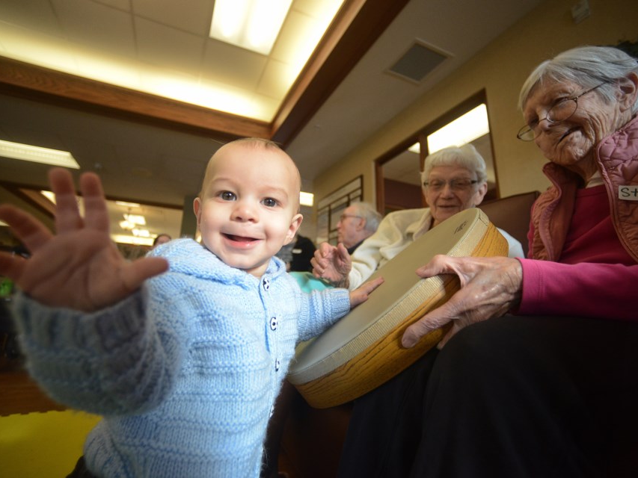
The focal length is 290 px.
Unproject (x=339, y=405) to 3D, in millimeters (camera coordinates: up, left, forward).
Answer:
(-492, -61, 868)

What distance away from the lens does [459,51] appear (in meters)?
2.64

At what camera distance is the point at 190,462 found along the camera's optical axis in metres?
0.50

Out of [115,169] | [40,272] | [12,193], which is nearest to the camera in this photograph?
[40,272]

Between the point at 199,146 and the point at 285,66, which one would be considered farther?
the point at 199,146

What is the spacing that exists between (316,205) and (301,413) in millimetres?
4840

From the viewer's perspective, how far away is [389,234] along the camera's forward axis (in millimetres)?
1999

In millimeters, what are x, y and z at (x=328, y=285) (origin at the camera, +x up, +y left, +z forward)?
(-244, -50, 1533)

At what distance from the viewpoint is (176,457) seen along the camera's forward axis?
501mm

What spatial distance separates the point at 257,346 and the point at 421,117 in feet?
11.0

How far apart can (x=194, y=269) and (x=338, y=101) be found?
3.34m

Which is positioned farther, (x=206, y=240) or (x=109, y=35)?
(x=109, y=35)

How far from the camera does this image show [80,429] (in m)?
1.62

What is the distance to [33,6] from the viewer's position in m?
2.63

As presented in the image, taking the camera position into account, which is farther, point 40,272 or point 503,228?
point 503,228

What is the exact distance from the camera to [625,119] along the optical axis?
0.93m

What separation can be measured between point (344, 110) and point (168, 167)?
3624 mm

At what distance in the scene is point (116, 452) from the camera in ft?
1.77

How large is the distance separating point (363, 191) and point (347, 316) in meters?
3.55

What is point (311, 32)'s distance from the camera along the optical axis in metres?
2.76

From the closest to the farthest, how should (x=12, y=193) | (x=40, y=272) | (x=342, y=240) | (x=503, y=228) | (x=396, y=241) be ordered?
(x=40, y=272)
(x=503, y=228)
(x=396, y=241)
(x=342, y=240)
(x=12, y=193)

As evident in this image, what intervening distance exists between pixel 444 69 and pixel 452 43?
301 mm

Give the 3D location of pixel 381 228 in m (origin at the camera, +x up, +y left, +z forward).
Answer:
(0.08, -0.44, 2.07)
